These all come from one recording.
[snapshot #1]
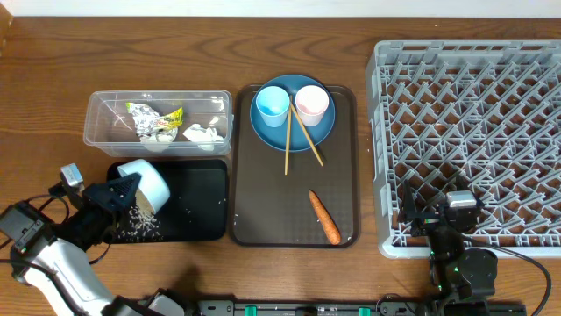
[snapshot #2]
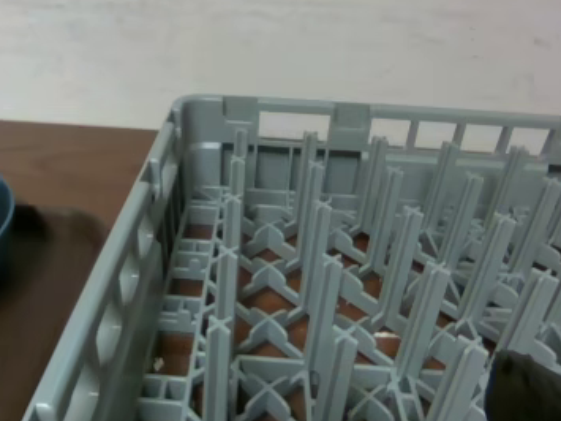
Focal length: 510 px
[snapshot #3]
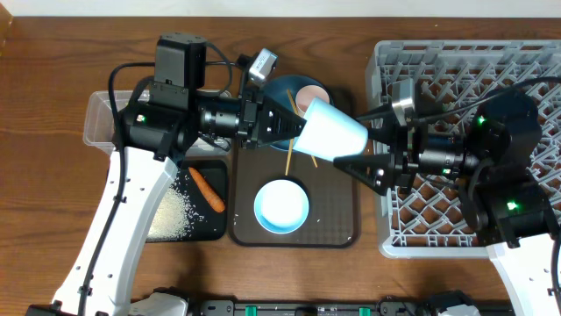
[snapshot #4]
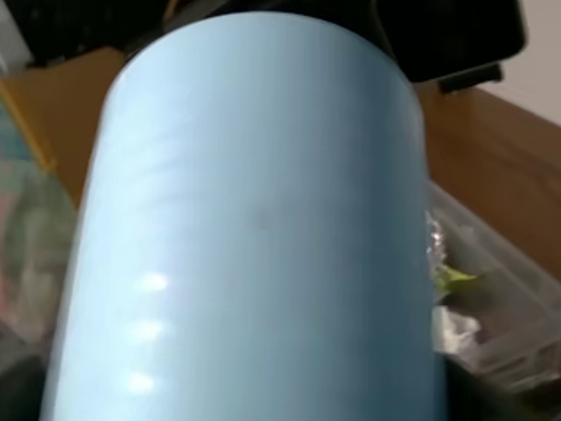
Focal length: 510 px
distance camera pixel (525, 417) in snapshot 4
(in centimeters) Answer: 7.2 cm
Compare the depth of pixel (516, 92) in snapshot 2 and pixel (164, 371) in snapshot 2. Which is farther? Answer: pixel (516, 92) in snapshot 2
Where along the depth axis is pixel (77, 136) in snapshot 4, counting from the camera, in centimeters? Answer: 89.0 cm
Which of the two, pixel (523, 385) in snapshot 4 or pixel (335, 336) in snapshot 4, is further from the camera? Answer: pixel (523, 385) in snapshot 4
